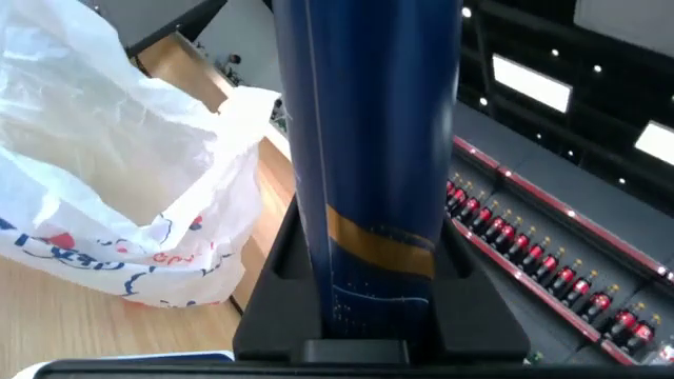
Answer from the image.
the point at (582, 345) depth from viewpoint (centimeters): 139.6
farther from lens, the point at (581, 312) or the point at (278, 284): point at (581, 312)
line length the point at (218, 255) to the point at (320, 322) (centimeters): 23.4
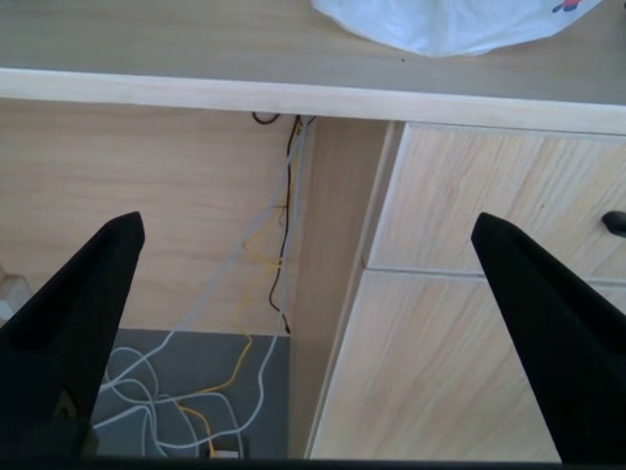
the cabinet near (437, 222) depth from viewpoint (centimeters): 29.2
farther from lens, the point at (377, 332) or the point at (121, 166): point at (121, 166)
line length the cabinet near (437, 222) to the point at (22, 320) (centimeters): 25.6
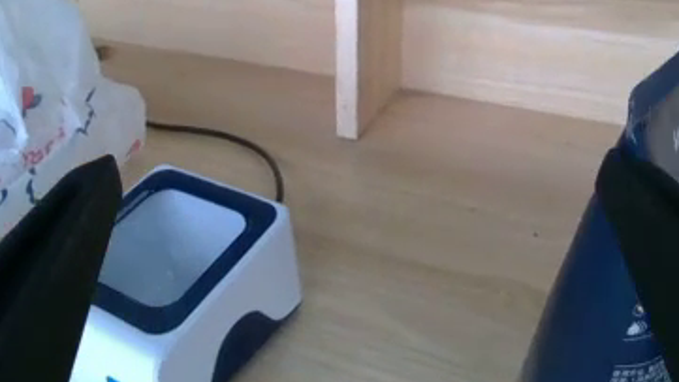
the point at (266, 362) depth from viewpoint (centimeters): 30.4
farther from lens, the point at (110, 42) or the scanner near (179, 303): point at (110, 42)
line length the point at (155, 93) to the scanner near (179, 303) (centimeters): 35.4
